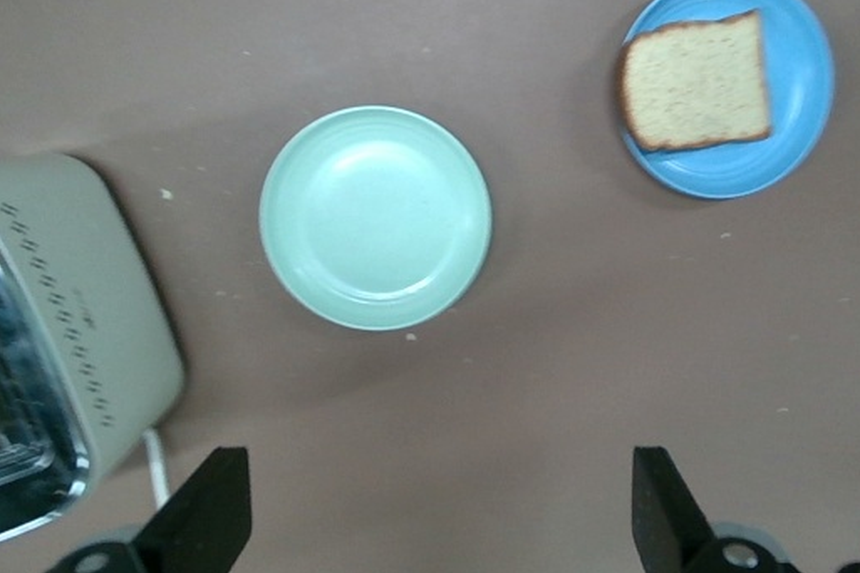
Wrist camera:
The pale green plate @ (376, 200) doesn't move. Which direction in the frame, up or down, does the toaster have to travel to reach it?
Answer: Up.
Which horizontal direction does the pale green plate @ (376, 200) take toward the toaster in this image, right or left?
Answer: Left.
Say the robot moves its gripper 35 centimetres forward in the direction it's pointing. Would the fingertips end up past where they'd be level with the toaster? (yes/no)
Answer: Yes.
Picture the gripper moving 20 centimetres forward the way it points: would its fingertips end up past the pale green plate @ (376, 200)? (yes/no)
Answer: No.
